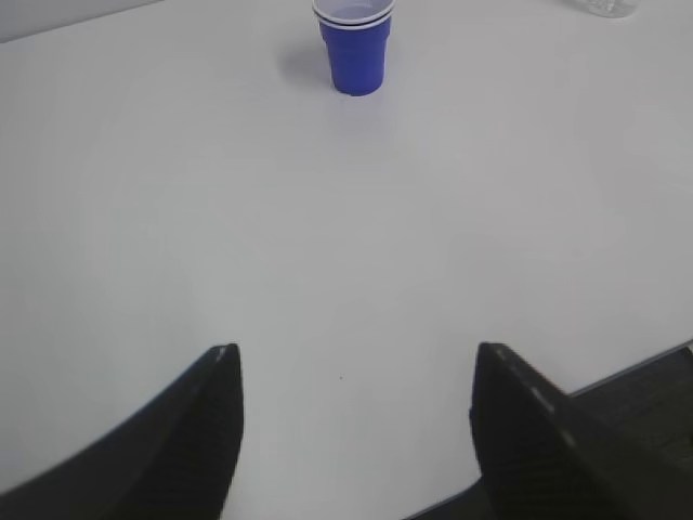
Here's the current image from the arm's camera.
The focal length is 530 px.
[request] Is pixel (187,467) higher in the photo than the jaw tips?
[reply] no
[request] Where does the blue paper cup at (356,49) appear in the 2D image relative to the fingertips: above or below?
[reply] above
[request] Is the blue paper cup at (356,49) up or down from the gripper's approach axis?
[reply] up
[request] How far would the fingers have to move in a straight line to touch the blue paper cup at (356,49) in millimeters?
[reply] 401
